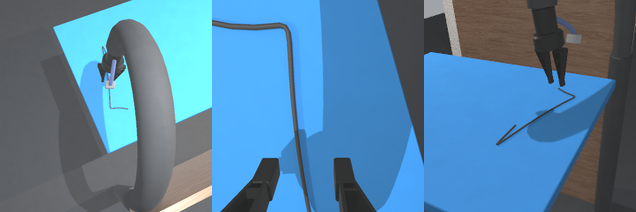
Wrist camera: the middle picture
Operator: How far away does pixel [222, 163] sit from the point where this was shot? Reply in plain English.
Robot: The distance between the lens and pixel [222, 163] is 7.4 inches.
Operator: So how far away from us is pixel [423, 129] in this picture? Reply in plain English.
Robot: The estimated depth of pixel [423, 129] from the camera is 47.8 inches.
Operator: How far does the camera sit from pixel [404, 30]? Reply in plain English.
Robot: Pixel [404, 30] is at a depth of 40.4 inches.
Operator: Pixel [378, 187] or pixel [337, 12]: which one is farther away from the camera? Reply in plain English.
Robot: Depth comparison of pixel [378, 187] and pixel [337, 12]: the farther is pixel [378, 187].
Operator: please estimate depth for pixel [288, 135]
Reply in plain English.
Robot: From the look of it, pixel [288, 135] is 7.4 inches from the camera.
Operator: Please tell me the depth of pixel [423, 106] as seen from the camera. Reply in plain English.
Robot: Measured from the camera, pixel [423, 106] is 46.0 inches away.
